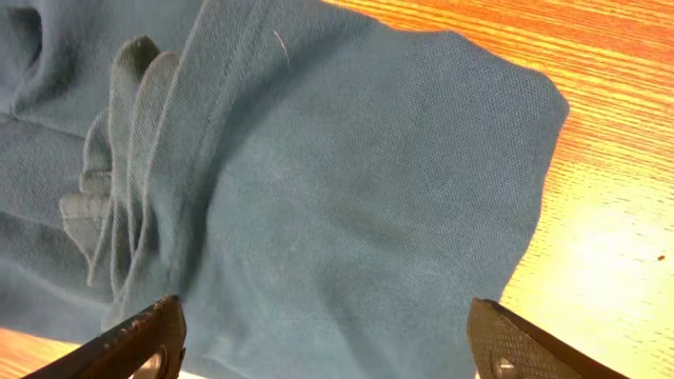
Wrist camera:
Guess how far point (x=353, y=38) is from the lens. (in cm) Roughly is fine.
Approximately 16 cm.
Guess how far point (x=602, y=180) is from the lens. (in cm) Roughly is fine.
Approximately 16 cm.
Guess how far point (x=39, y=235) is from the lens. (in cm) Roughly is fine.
Approximately 20 cm.
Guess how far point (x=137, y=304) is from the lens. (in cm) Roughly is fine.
Approximately 19 cm.
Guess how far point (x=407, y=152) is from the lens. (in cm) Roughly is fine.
Approximately 17 cm.
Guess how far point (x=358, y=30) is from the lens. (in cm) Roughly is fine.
Approximately 16 cm.
